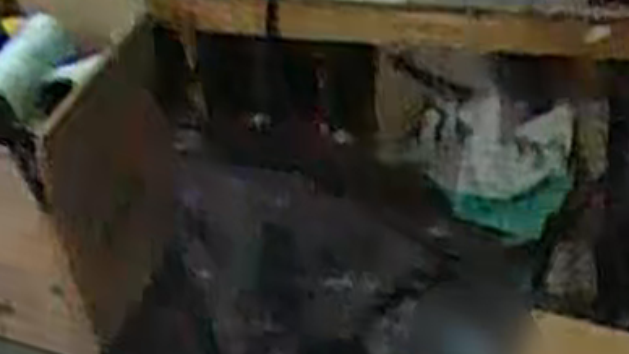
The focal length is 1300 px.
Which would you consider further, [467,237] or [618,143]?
[467,237]

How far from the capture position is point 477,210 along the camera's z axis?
4.975 feet

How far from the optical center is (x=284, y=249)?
1.546 m

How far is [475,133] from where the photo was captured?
1.497 meters

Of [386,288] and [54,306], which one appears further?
[386,288]

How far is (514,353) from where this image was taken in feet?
4.603

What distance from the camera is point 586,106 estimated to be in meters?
1.358

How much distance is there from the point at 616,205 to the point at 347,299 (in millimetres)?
336

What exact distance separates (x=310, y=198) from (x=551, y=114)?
32.1 centimetres

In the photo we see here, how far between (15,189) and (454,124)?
649 mm

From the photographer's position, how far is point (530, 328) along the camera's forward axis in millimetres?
1368

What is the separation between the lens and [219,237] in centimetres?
154.3

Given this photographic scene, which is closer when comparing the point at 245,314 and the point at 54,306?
the point at 54,306

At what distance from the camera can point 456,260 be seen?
1552mm

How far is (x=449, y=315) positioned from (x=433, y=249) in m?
0.088

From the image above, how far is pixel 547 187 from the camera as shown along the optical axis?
1.450 metres

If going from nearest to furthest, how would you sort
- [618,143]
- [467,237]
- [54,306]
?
[54,306] < [618,143] < [467,237]

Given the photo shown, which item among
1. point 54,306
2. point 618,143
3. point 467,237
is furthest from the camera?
point 467,237

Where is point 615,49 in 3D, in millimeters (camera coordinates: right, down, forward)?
(250, -106, 1076)

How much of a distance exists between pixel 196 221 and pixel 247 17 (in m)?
0.448

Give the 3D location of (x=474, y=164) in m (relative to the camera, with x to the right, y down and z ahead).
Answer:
(0.187, -0.014, 1.513)

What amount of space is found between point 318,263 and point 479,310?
198 mm

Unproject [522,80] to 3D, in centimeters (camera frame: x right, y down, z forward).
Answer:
(22.6, -10.5, 140.7)
